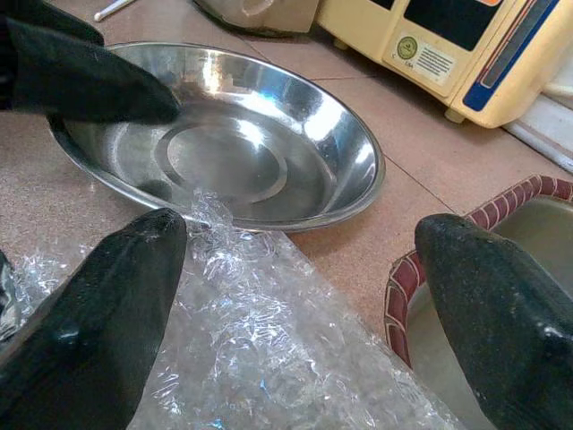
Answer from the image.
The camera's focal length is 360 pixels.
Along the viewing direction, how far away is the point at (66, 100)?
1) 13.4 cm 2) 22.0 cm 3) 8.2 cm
1
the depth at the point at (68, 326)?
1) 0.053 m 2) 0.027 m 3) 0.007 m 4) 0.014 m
1
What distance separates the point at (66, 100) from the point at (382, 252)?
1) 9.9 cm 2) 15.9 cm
2
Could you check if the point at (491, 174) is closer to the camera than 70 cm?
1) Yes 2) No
1
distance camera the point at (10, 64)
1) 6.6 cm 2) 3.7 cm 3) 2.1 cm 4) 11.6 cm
4
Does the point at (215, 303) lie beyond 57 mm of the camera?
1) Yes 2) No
1
